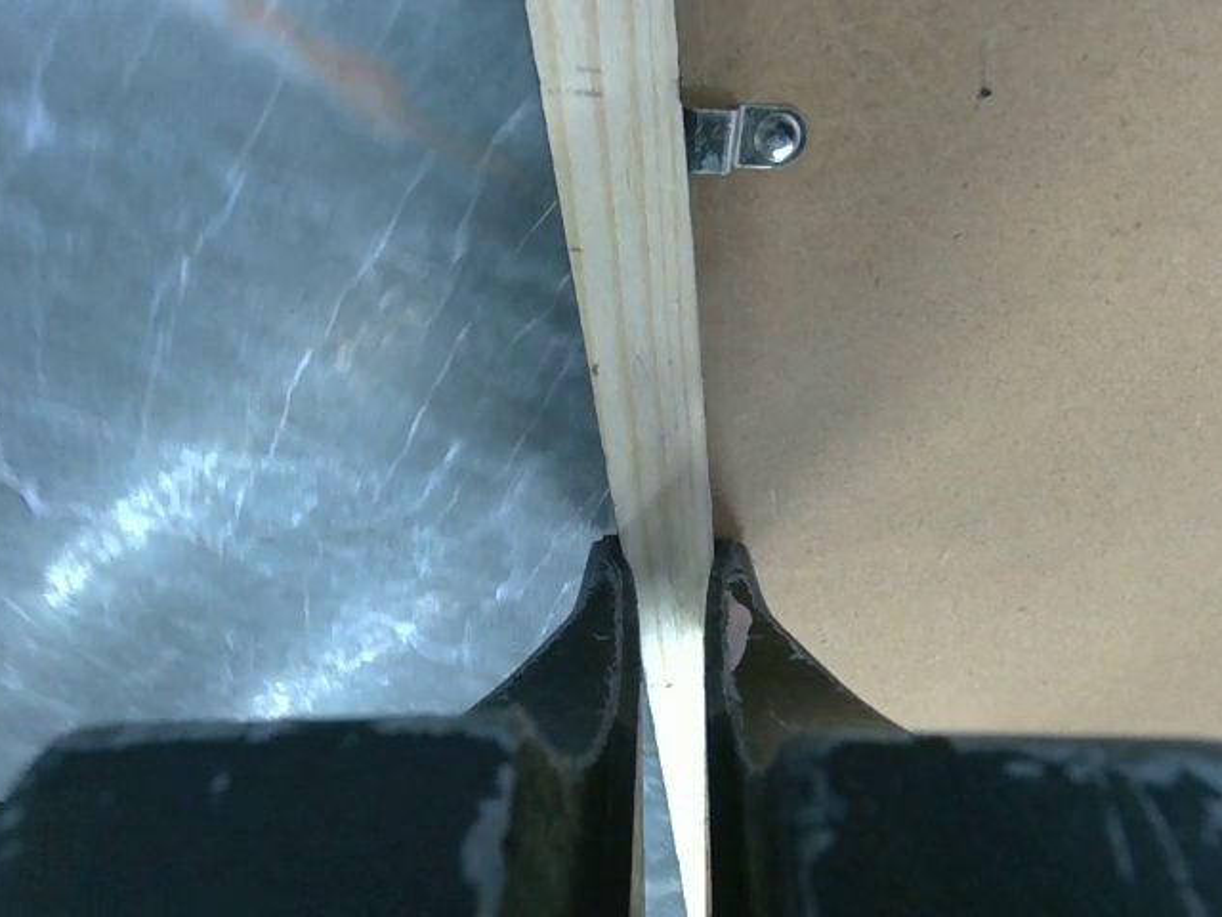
**Question:** Estimate the actual length of the small metal clip.
**Answer:** roughly 1.7 centimeters

**Question:** How far from the camera would you say the small metal clip is?
**Answer:** roughly 11.4 centimeters

